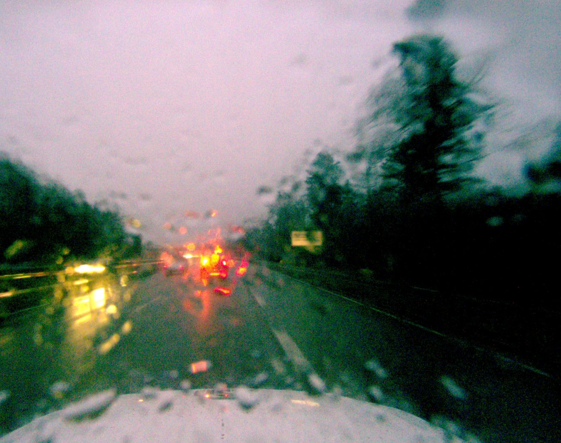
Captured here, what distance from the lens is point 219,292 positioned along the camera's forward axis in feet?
61.0

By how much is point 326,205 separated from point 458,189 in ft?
62.6

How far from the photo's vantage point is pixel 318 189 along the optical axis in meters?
44.0

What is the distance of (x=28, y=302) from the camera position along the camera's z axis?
35.8 feet

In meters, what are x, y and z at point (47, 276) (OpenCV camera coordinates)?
(-9.61, 2.18, 13.50)

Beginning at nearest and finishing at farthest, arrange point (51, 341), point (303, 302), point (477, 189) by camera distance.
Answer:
point (51, 341)
point (477, 189)
point (303, 302)

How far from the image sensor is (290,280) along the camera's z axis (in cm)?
4352

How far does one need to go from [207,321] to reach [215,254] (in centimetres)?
1133

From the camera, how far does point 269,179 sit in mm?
43806

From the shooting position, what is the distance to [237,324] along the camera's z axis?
7784mm

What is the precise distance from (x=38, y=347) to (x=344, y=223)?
132 feet

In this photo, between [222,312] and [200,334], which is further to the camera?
[222,312]

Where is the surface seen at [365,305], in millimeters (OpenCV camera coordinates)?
(2617, 2607, 11799)

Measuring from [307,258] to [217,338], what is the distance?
3774cm

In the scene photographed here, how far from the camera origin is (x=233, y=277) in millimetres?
18953

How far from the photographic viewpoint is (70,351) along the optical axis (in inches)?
203

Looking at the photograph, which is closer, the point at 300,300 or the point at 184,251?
the point at 184,251

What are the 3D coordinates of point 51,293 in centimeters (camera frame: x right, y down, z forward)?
(-885, 274, 1264)

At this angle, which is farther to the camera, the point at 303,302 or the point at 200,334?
the point at 303,302

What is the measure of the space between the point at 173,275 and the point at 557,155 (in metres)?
22.6

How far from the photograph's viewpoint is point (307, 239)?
44043 millimetres

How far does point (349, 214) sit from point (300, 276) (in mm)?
8908

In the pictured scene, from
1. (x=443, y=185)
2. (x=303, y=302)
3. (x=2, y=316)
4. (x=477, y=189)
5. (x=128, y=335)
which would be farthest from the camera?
(x=303, y=302)
